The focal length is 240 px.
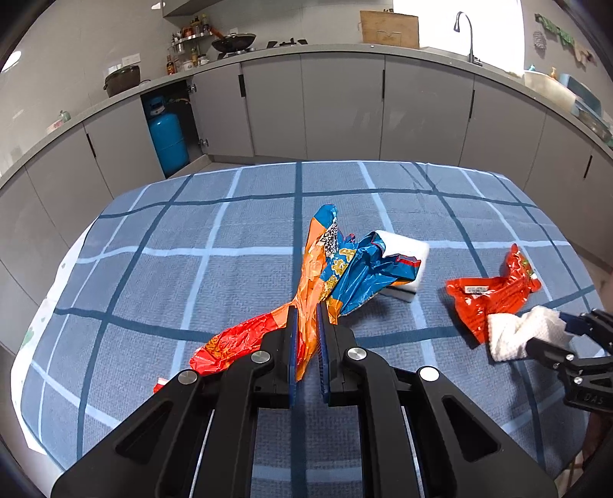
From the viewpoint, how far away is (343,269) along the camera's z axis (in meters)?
0.131

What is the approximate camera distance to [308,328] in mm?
113

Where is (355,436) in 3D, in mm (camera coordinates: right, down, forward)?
(35, 125, 122)

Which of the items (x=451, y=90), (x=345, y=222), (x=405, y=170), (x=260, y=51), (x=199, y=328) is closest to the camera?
(x=199, y=328)

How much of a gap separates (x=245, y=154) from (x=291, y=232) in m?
1.429

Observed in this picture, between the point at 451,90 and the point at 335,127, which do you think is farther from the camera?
the point at 335,127

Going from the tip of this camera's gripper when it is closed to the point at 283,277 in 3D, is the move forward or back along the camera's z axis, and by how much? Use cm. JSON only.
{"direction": "forward", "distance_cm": 9.6}

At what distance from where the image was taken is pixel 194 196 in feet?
1.127

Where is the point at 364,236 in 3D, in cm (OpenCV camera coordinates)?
(6.6, -1.7, 25.5)

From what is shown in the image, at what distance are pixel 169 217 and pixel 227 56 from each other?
158.3 centimetres

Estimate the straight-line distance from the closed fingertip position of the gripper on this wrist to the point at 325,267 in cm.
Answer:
2.9

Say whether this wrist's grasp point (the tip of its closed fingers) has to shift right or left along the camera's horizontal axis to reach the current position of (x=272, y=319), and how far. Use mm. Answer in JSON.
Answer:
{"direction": "left", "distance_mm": 19}

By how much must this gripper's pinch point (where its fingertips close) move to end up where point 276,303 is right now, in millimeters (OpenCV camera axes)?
(-25, 12, 75)

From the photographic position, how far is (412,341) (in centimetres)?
16.8

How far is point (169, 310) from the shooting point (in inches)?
7.89

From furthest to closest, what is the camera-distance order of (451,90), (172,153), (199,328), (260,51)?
(172,153) > (260,51) > (451,90) > (199,328)

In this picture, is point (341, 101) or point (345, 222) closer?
point (345, 222)

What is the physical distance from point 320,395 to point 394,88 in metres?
1.179

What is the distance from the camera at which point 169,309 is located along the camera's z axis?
20.1 cm

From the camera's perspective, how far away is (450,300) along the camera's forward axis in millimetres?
188

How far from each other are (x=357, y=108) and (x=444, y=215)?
38.83 inches

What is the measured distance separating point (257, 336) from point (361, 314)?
9.5 centimetres

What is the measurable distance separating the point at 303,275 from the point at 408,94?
112.7 centimetres

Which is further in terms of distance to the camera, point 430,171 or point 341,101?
point 341,101

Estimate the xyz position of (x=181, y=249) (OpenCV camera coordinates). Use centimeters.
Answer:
(-14.8, -0.2, 26.0)

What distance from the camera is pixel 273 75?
101.8 centimetres

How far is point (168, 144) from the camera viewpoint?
132.8cm
